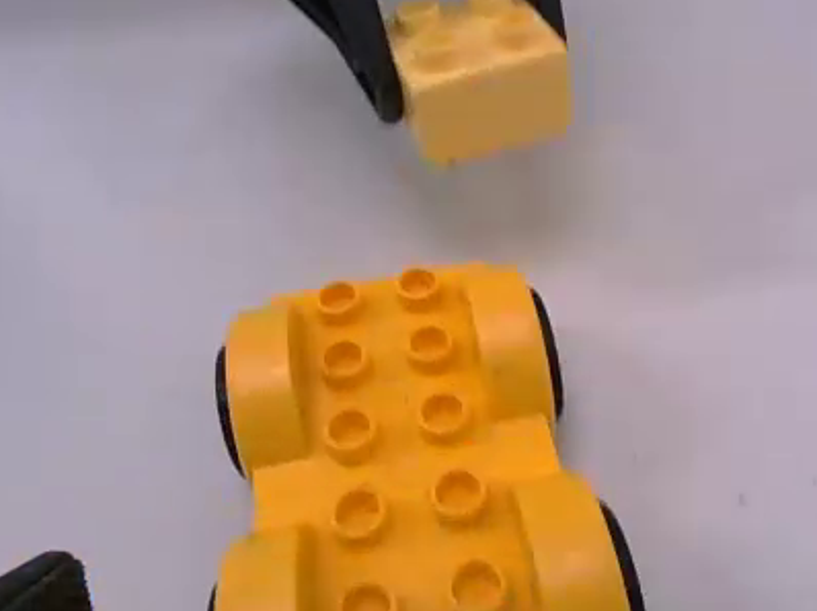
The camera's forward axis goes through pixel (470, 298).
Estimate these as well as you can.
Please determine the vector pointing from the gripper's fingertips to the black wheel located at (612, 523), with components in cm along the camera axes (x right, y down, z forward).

(2.2, 0.1, 3.2)

